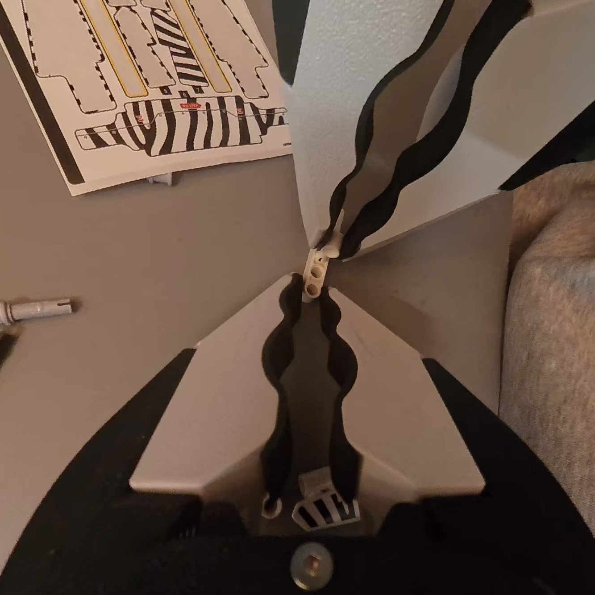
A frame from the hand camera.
1. Give me the depth of the beam at (315,275).
0.156 m.
2. is the spot at (474,120) more distant from the lens than the sheet at (131,31)
No.
3. How far into the scene is the table at (168,245), counting from the camera?
0.141 m.
